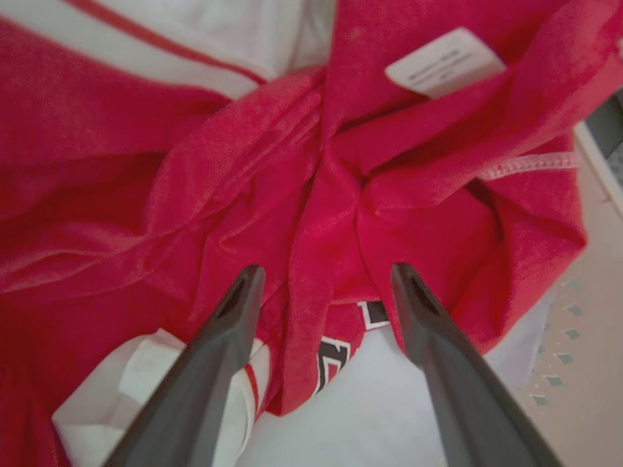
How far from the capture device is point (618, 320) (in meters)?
0.132

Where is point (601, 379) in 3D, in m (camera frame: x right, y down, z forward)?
(0.130, 0.065, 0.130)

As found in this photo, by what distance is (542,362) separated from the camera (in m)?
0.155

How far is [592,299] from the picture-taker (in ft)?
0.468

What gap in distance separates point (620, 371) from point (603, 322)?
0.072ft

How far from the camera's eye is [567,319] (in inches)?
6.01

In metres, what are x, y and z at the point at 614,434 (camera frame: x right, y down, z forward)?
(0.123, 0.081, 0.114)

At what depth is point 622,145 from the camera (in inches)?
11.34

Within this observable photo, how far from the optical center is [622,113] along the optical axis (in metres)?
0.280

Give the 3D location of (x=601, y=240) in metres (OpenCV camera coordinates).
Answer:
(0.130, 0.003, 0.134)

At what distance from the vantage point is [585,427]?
12.3 centimetres

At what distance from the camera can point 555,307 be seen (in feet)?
0.524

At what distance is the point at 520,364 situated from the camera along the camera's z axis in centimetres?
16.4
